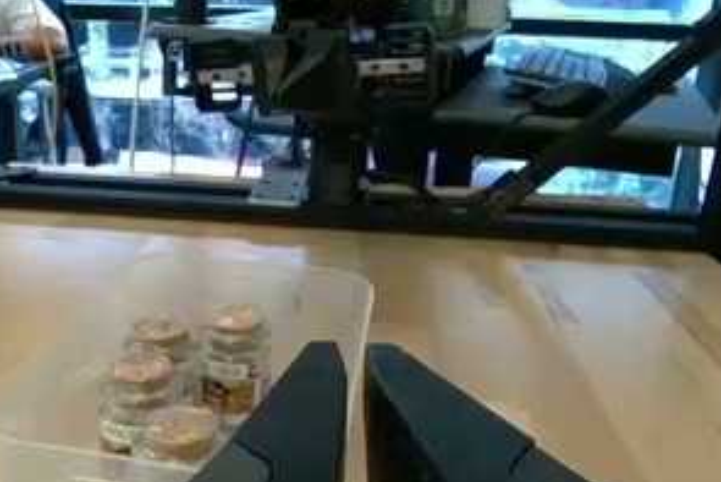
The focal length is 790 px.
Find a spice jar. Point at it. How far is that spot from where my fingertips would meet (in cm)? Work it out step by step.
Where the fingertips would meet: pixel (332, 381), depth ≈ 11.0 cm
Spice jar: pixel (238, 355), depth ≈ 42.3 cm
Forward = object depth − fingertip depth = 42.3 − 11.0 = 31.3 cm
Right of the fingertips ≈ -2.1 cm
Down from the fingertips ≈ 4.1 cm
Total distance = √(forward² + right² + down²) = √(31.3² + (-2.1)² + 4.1²) = 31.6 cm
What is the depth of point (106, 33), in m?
3.142
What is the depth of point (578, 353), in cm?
52.8
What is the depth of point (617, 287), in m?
0.649
